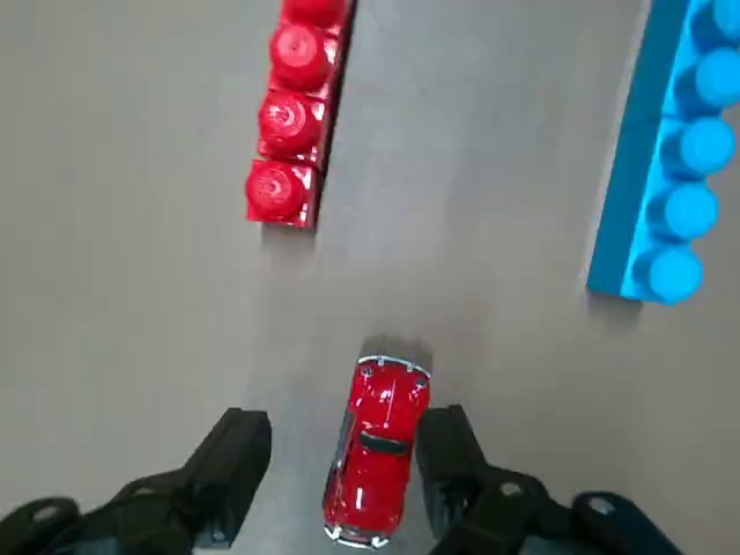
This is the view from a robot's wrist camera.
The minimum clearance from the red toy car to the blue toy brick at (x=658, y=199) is 10.6 centimetres.
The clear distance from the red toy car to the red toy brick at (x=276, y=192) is 7.8 centimetres.
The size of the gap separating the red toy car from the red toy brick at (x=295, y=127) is 10.5 centimetres.
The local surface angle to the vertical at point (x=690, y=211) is 77 deg.
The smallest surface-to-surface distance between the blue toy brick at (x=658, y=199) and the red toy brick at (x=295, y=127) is 16.2 centimetres.
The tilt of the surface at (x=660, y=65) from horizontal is 88 deg.
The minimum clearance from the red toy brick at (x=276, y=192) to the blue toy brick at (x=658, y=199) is 16.3 centimetres.
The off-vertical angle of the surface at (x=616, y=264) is 2 deg.
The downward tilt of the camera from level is 85 deg.
